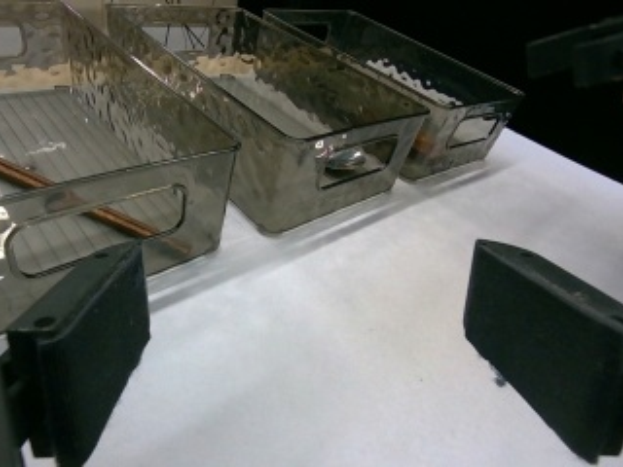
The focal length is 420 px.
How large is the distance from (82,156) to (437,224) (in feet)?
0.937

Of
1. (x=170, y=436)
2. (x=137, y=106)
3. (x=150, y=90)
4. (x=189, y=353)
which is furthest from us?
(x=137, y=106)

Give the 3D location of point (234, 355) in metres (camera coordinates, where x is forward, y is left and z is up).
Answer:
(0.212, 0.040, -0.062)

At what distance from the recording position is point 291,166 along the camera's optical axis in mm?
256

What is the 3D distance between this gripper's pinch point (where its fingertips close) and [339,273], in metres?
0.170

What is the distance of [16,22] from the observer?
12.73 inches

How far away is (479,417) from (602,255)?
24.7 centimetres

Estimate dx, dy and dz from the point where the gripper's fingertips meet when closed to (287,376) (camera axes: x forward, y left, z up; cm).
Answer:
(9.7, 1.2, -6.4)

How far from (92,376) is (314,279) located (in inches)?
8.18

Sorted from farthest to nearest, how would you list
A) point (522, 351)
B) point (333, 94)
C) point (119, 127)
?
point (333, 94) > point (119, 127) > point (522, 351)

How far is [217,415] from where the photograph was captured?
18.5cm

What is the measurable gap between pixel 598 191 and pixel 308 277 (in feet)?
1.335

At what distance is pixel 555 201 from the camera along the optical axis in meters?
0.457

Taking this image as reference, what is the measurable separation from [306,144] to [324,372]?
5.05 inches

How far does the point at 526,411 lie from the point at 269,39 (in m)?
0.414

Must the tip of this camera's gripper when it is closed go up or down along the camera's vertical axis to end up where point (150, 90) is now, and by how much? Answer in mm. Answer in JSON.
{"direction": "up", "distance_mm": 102}

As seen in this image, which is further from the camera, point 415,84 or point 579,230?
point 415,84

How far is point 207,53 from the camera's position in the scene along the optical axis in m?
0.465

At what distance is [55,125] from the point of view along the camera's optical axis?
0.325 m

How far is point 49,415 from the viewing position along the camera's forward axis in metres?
0.060

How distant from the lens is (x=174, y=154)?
27.4cm

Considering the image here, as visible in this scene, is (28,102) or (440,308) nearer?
(440,308)

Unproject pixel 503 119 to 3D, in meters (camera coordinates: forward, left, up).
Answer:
(0.451, -0.195, 0.117)

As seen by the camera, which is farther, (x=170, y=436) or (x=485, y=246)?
(x=170, y=436)

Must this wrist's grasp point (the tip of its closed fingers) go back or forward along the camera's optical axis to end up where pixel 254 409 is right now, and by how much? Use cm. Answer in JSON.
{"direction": "forward", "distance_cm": 7.9}

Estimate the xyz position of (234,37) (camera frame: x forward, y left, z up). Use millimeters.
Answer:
(476, 89, 224)

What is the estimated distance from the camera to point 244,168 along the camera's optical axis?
28.1 cm
